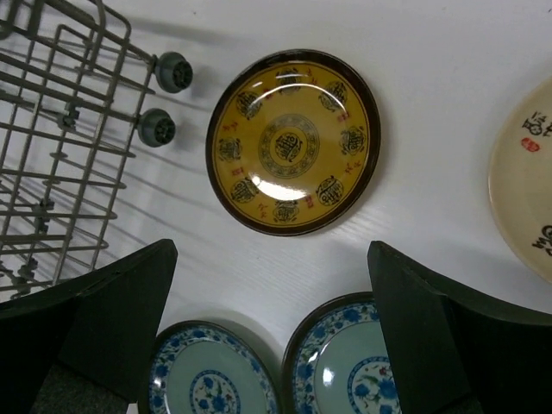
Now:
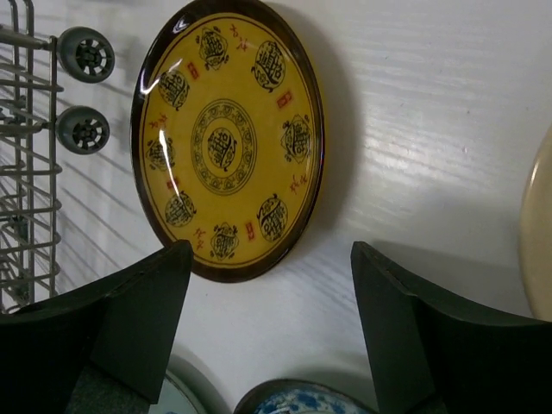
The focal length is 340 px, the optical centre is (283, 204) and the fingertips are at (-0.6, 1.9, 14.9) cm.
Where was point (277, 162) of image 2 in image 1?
[335, 155]
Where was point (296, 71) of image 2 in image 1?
[356, 99]
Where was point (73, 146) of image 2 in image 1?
[150, 138]
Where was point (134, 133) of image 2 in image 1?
[211, 132]
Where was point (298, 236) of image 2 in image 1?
[354, 200]
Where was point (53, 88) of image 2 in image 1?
[143, 90]
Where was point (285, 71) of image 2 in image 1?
[346, 100]
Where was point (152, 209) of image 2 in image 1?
[220, 190]
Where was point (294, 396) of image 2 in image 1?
[342, 314]
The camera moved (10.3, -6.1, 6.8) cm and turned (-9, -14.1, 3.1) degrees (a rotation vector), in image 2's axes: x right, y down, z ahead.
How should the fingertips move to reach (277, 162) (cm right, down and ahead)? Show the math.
In image 1: (335, 155)
Lens distortion: small
Without the rotation = (335, 155) rotated by (9, 14.1, -3.1) degrees = (425, 87)
Shift in x = 425 − 277 = 148 px
Pixels from centre = 425 − 283 = 142 px
Depth = (focal length × move right − pixels from centre × move ahead) ÷ shift = (340 × 10.3 − 142 × 6.8) ÷ 148 = (3502 − 965.6) ÷ 148 = 2536.4 ÷ 148 = 17.1 cm
Right of the camera = (x − centre x) × depth ÷ focal length = (277 − 283) × 17.1 ÷ 340 = -0.3 cm
Down from the camera = (y − centre y) × depth ÷ focal length = (162 − 204) × 17.1 ÷ 340 = -2.1 cm
From the fingertips = (right, down, depth) − fingertips = (-0.3, -2.1, 17.1) − (-0.6, 1.9, 14.9) = (0.3, -4.0, 2.2) cm
Between the fingers? no
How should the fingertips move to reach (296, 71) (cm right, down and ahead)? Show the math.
In image 1: (356, 99)
Lens distortion: small
Without the rotation = (356, 99) rotated by (9, 14.1, -3.1) degrees = (451, 17)
Shift in x = 451 − 296 = 155 px
Pixels from centre = 451 − 283 = 168 px
Depth = (focal length × move right − pixels from centre × move ahead) ÷ shift = (340 × 10.3 − 168 × 6.8) ÷ 155 = (3502 − 1142.4) ÷ 155 = 2359.6 ÷ 155 = 15.2 cm
Right of the camera = (x − centre x) × depth ÷ focal length = (296 − 283) × 15.2 ÷ 340 = 0.6 cm
Down from the camera = (y − centre y) × depth ÷ focal length = (71 − 204) × 15.2 ÷ 340 = -5.9 cm
From the fingertips = (right, down, depth) − fingertips = (0.6, -5.9, 15.2) − (-0.6, 1.9, 14.9) = (1.2, -7.8, 0.3) cm
Between the fingers? no
